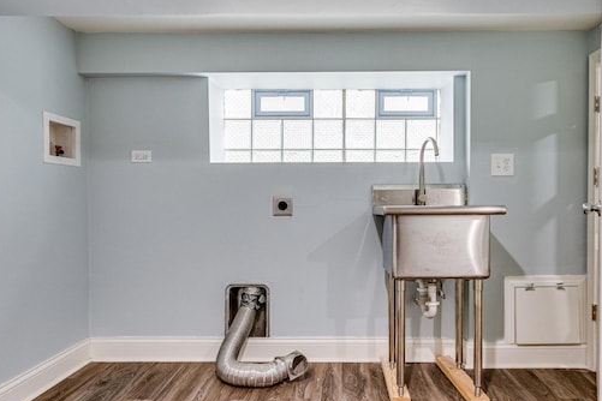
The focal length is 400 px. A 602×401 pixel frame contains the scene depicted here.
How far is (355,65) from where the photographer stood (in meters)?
2.13

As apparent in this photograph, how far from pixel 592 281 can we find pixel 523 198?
551 millimetres

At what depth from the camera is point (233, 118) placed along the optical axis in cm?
249

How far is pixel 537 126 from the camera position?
2.09 meters

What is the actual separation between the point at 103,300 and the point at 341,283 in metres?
1.33

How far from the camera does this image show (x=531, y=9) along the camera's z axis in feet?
4.93

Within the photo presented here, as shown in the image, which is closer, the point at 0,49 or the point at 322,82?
the point at 0,49

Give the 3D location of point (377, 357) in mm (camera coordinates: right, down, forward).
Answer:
(421, 852, 2197)

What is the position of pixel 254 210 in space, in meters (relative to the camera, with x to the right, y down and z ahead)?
(-0.26, 0.06, 2.24)

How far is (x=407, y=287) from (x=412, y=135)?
3.00 ft

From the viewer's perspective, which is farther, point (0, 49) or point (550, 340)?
point (550, 340)

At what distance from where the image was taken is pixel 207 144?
225cm

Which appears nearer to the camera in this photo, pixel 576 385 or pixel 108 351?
pixel 576 385

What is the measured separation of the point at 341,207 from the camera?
7.25 ft

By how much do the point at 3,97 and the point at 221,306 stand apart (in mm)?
1404

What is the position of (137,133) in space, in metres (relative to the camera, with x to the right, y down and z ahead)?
(-0.91, -0.37, 2.28)

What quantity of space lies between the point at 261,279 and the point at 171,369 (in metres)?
0.66

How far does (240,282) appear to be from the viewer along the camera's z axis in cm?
224

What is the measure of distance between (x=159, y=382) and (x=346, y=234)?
120 centimetres

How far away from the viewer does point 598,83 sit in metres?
2.01

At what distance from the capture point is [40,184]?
1931 millimetres
